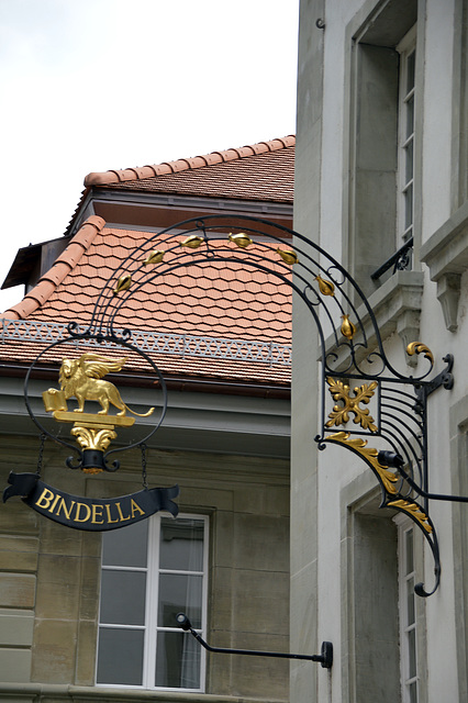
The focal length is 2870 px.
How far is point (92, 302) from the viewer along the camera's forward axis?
2775 cm

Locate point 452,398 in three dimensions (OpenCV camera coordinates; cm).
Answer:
(118, 25, 1548)

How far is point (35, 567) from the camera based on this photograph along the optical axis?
25.4m

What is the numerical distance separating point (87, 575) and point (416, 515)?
10818 mm

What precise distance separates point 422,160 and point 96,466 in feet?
9.82

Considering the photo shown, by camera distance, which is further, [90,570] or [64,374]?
[90,570]

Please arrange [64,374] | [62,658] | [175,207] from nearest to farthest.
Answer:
1. [64,374]
2. [62,658]
3. [175,207]

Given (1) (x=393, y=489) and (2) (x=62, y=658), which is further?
(2) (x=62, y=658)

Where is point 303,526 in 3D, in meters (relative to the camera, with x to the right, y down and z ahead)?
(0.50, 1.25, 20.48)

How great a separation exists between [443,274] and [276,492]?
11471 millimetres

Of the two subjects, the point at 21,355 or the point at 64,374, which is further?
the point at 21,355

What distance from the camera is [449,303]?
1570 cm

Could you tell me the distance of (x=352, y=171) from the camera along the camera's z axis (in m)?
19.9

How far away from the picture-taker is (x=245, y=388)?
25359 mm

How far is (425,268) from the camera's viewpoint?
16828mm

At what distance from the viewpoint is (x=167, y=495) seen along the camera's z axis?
18.3m

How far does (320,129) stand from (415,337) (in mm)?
5329

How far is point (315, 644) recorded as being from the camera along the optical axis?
19172 millimetres

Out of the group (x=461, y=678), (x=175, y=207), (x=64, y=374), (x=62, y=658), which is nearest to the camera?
(x=461, y=678)

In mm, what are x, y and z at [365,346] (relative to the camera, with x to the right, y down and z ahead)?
(731, -28, 15953)

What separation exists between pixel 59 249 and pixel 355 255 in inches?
582

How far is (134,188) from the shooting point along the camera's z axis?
107ft

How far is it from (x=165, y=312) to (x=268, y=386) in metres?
3.31
